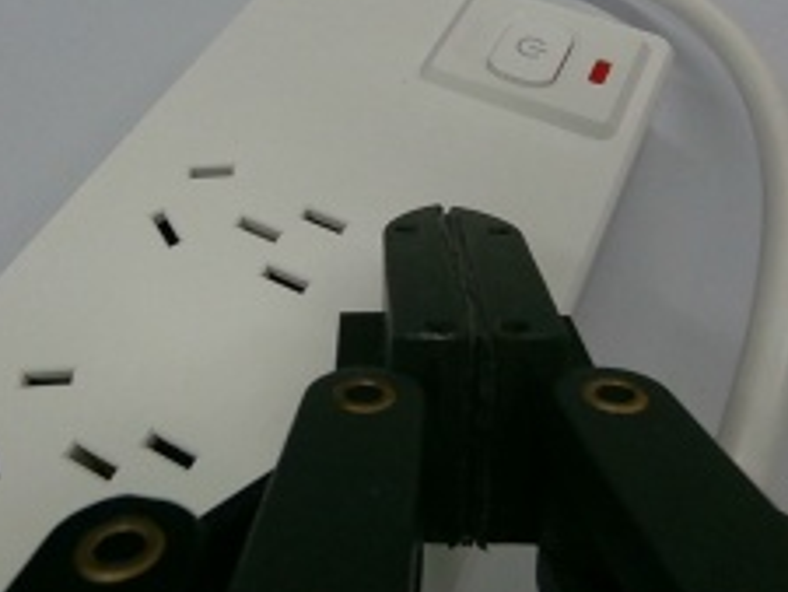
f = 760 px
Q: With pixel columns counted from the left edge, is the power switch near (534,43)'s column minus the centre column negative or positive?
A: Positive.
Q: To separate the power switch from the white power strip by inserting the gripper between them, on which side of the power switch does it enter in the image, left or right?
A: Left.
